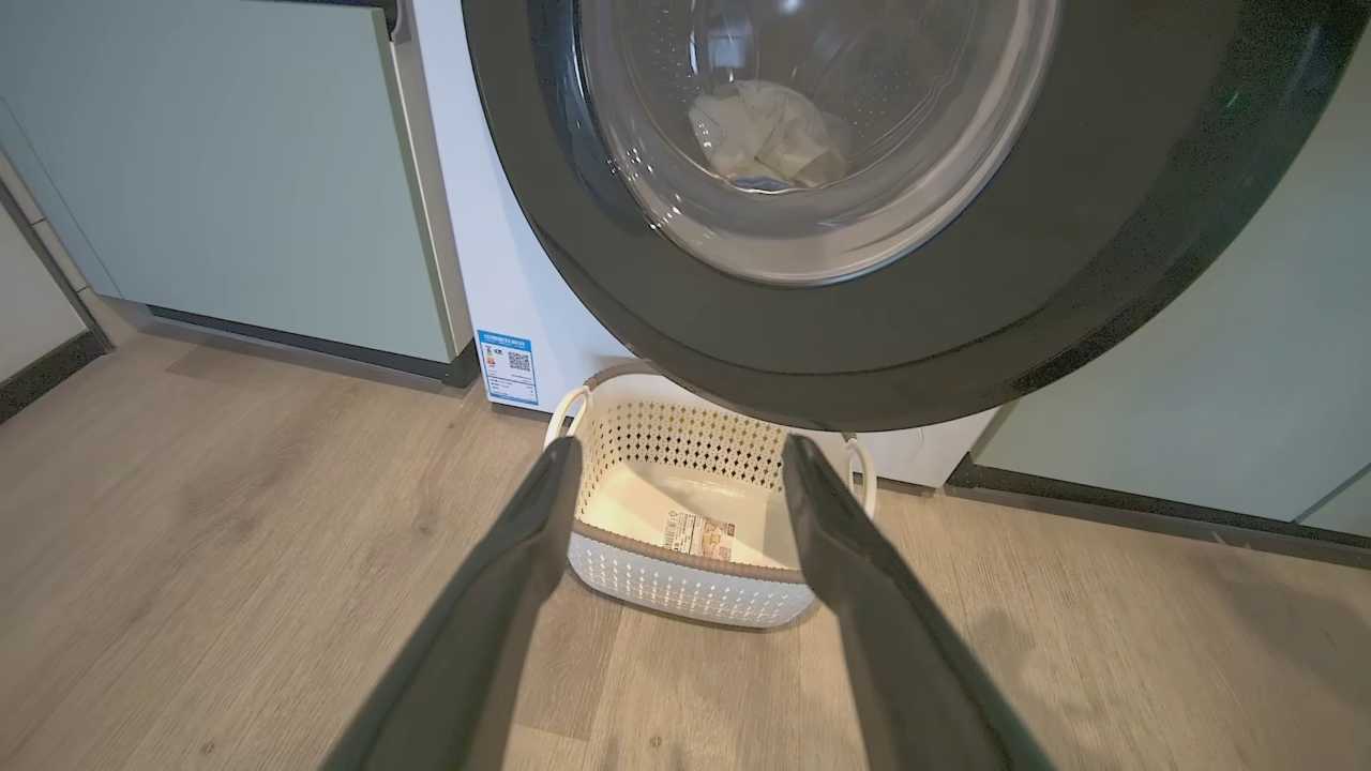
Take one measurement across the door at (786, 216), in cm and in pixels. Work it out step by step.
Actual span ≈ 44.5 cm
Edge pixels: (524, 216), (1252, 216)
Span in pixels = 1252 - 524 = 728 px
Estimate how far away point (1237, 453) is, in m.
0.526
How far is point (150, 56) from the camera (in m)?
0.447
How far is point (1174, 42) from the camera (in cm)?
18.8
